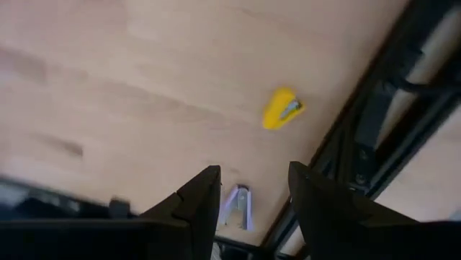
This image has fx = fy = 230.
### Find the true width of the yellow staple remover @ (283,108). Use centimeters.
About 2.8 centimeters.

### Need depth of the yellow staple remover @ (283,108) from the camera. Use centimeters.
About 21.4 centimeters.

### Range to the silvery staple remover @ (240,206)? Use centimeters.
About 29.5 centimeters.

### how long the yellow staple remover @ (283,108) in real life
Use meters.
About 0.041 meters.

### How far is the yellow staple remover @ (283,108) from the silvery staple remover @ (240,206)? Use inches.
About 5.7 inches.

